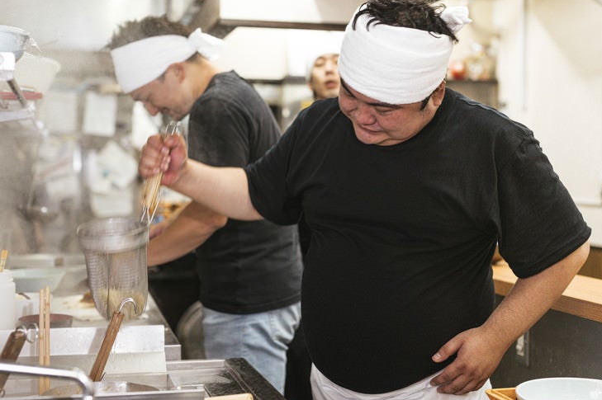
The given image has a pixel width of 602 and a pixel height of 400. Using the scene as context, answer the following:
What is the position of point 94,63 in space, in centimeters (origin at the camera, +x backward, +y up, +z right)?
(-242, 48, -73)

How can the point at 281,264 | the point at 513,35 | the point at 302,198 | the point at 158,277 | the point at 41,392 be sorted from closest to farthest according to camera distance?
the point at 41,392, the point at 302,198, the point at 281,264, the point at 158,277, the point at 513,35

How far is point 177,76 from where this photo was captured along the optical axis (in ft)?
7.24

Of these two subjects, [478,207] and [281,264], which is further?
[281,264]

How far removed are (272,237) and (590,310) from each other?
39.3 inches

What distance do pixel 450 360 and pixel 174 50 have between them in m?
1.26

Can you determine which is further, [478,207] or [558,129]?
[558,129]

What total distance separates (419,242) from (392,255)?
2.5 inches

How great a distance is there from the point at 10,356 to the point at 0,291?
293mm

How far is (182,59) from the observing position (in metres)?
2.17

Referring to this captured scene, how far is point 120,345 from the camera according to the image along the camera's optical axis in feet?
5.00

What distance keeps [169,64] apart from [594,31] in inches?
111

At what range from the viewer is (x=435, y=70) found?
4.54 feet

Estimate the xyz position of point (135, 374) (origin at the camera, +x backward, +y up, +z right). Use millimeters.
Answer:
(-1282, -326, -308)

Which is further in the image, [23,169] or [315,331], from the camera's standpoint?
[23,169]

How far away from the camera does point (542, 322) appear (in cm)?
224

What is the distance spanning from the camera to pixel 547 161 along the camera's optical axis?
4.66 feet

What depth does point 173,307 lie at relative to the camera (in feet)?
13.2

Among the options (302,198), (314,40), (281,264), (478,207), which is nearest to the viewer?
(478,207)

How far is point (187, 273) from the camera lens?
4.01 m

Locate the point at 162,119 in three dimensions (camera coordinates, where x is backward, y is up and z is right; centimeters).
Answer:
(-339, 40, -69)

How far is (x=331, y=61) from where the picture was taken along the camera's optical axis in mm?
3185

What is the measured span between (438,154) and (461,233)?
18cm
